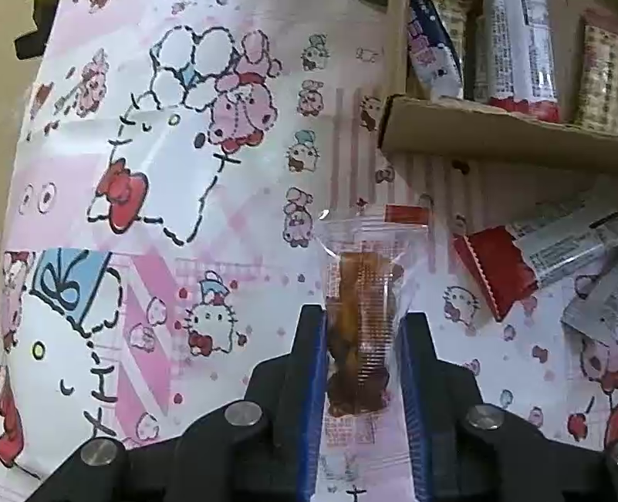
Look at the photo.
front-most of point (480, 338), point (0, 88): Point (480, 338).
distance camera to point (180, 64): 25.6 centimeters.
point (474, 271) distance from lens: 20.6 centimeters.
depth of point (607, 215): 20.3 centimeters.
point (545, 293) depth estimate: 20.9 centimeters.
